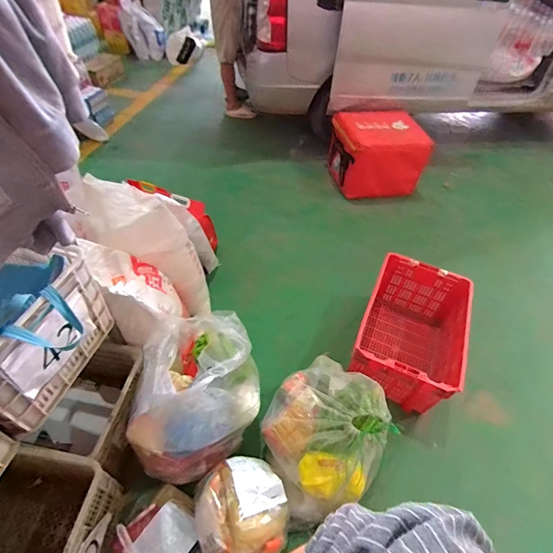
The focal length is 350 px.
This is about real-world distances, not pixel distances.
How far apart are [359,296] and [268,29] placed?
163.1cm

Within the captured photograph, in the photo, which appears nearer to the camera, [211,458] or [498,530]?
[211,458]

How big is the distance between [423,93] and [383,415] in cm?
221.9

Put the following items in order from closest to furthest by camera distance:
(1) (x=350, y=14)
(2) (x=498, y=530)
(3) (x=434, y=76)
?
(2) (x=498, y=530) < (1) (x=350, y=14) < (3) (x=434, y=76)

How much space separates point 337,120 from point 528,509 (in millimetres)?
2239

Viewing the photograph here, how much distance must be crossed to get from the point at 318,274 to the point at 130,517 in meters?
1.351

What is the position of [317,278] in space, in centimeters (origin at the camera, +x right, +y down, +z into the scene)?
(22.9, 1.3, 195.7)

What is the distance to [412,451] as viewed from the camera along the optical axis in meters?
1.322

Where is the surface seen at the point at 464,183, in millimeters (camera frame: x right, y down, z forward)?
(1369, -678, 2577)

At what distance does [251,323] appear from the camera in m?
1.649

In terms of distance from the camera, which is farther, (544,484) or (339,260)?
(339,260)

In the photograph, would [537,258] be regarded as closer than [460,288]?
No

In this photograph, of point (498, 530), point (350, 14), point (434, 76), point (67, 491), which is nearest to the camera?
point (67, 491)

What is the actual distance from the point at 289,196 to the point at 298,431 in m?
1.602

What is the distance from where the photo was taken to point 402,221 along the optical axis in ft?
7.377

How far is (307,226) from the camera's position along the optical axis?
2256 mm

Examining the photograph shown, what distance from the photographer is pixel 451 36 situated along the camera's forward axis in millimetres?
2183

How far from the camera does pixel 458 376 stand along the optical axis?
1307mm

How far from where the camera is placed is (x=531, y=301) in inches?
79.53

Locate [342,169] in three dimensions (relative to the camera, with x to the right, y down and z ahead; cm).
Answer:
(43.4, -70.0, 232.1)

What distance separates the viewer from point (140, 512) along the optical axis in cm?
112.5

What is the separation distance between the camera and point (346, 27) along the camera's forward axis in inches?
81.54

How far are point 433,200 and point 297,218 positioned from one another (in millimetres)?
941
